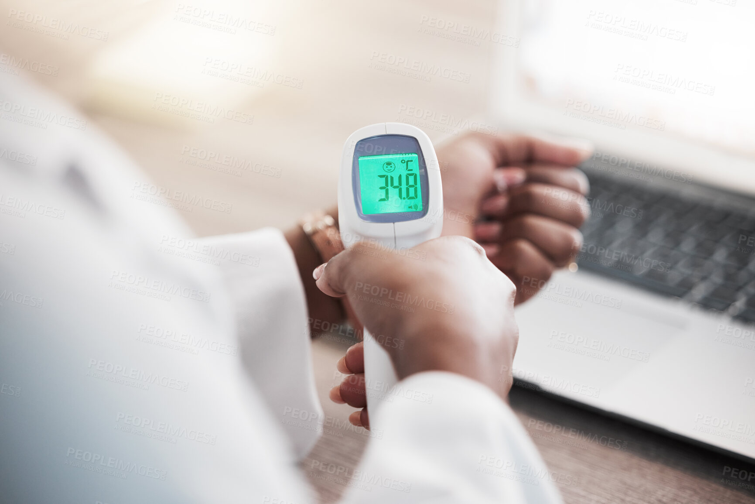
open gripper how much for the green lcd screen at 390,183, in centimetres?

2.7 cm

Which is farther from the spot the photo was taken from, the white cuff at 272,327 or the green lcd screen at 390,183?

the white cuff

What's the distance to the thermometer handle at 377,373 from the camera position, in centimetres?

31.6 cm

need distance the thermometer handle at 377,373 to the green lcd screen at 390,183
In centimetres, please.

8.3 cm

